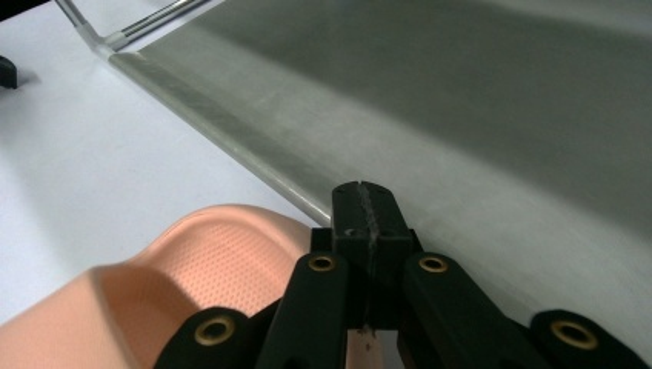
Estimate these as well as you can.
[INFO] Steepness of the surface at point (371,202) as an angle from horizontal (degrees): 32
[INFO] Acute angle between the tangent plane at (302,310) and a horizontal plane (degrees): 37
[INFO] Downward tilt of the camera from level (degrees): 54
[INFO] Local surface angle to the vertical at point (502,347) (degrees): 48
